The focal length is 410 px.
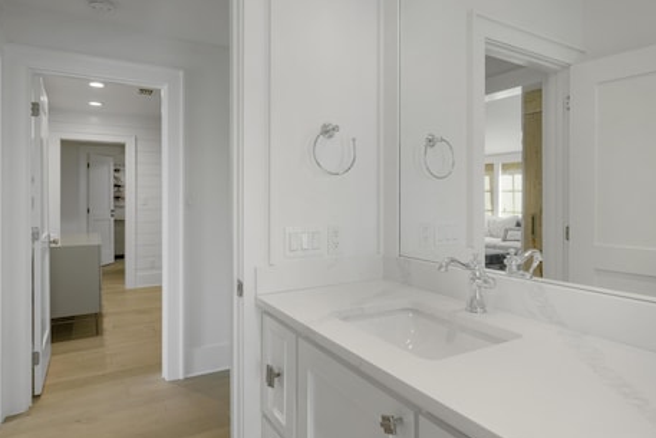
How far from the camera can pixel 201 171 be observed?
2908 millimetres

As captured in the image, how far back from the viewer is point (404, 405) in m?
0.81

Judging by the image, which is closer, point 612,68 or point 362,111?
point 612,68

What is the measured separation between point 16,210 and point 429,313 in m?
2.28

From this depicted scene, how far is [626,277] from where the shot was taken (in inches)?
40.4

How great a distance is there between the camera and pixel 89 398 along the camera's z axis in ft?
8.41

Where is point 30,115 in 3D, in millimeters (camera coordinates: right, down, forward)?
(-1682, -589, 2318)

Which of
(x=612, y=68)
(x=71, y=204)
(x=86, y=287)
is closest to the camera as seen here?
(x=612, y=68)

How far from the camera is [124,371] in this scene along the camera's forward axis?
296 centimetres

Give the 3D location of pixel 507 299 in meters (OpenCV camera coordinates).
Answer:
(0.54, 0.24, 1.26)

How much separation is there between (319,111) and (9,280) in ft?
6.61

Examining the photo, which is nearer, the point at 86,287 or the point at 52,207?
the point at 86,287

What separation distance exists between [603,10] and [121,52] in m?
2.59

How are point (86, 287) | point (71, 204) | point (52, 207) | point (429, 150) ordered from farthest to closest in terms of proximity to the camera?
point (71, 204) → point (52, 207) → point (86, 287) → point (429, 150)

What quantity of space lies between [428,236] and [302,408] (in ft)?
2.49

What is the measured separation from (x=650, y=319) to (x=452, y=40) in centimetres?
106

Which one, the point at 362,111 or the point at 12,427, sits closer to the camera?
the point at 362,111

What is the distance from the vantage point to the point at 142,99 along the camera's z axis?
454cm

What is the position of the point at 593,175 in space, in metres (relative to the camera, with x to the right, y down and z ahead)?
(0.71, -0.12, 1.11)

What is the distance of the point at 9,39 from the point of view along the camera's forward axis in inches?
88.8

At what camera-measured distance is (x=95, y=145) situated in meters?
7.44

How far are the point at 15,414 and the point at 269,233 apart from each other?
2.05 meters

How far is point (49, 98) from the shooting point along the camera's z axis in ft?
14.5
